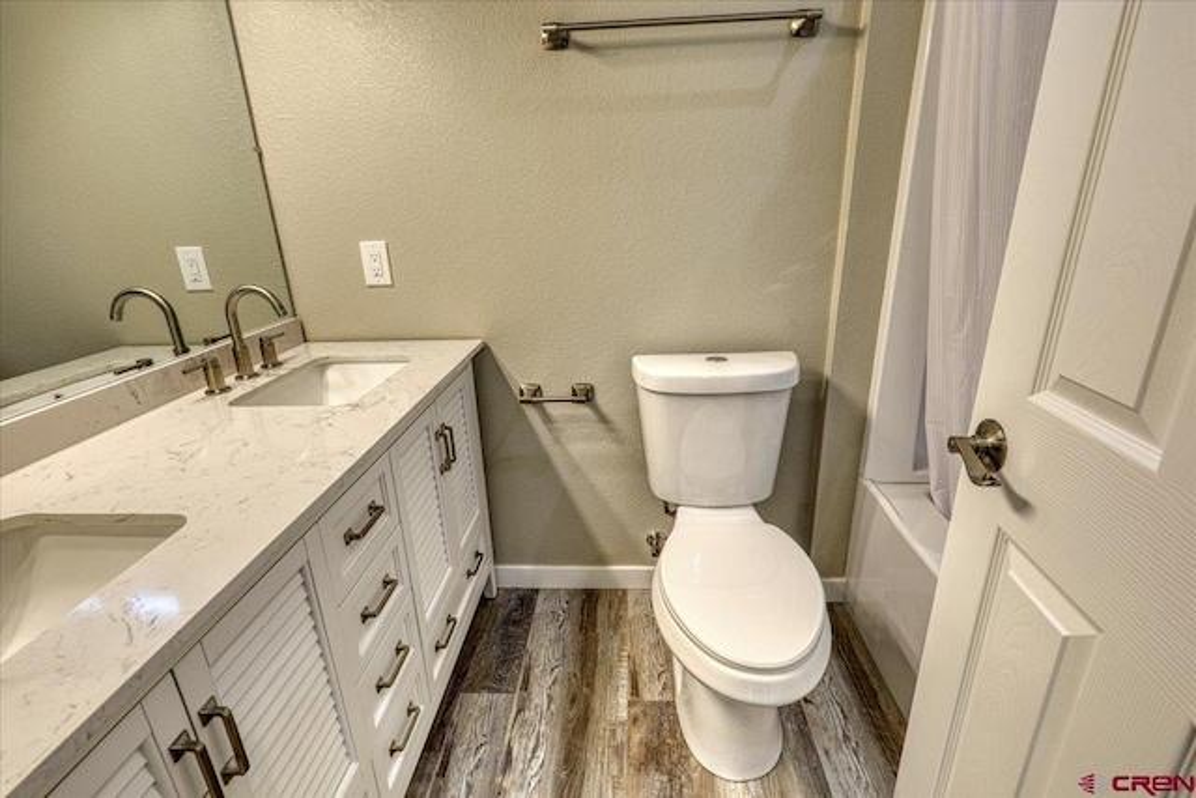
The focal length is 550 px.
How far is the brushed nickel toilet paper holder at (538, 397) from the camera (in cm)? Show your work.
Edges: (518, 393), (595, 393)
Real size ≈ 23.0 cm
Size in pixels = 595 - 518 = 77 px
Distance = focal length × real size / size in pixels = 550 × 23.0 / 77 = 164.3 cm
